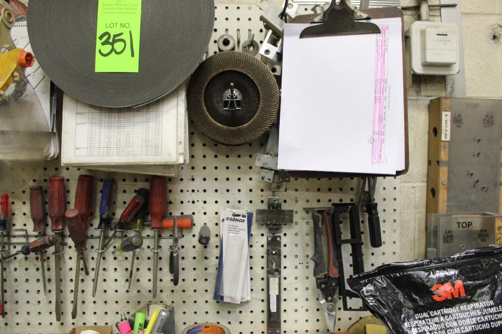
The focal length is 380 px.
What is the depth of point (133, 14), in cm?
64.8
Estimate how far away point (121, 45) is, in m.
0.646
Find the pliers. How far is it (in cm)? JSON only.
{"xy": [322, 269], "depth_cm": 72.1}
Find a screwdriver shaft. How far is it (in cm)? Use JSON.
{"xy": [58, 275], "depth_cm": 73.2}
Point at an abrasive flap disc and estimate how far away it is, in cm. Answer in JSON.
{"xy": [233, 98], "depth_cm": 67.7}
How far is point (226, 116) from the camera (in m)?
0.694
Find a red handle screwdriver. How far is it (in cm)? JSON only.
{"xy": [57, 230], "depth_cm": 72.6}
